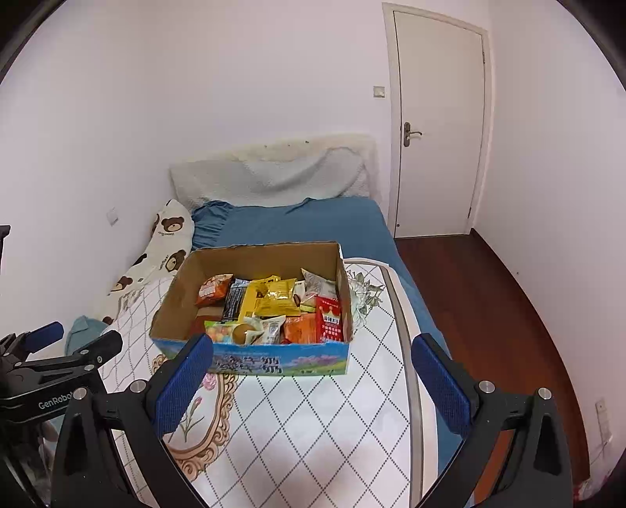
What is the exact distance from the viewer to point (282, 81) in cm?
121.3

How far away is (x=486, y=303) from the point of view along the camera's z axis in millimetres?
1366

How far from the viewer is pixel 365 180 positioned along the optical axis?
62.77 inches

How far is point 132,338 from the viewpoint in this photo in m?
0.444

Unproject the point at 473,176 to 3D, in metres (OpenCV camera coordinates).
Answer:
(1.347, -0.745, 1.606)

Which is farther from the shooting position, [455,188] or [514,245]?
[455,188]

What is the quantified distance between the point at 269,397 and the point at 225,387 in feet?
0.284

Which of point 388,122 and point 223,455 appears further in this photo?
point 388,122

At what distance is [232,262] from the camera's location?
1.701ft

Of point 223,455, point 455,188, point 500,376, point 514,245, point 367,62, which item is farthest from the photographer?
point 455,188

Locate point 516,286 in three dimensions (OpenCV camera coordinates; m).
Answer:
(1.644, 0.170, 1.430)

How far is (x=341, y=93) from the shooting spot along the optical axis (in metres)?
1.272

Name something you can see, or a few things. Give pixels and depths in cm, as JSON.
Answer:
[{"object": "white quilted bed cover", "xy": [313, 430], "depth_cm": 30.3}]

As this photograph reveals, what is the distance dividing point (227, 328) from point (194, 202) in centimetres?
156.9

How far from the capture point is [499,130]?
1213mm

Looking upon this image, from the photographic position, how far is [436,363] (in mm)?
85

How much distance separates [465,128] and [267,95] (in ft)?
4.792

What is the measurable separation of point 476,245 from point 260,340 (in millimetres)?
2191
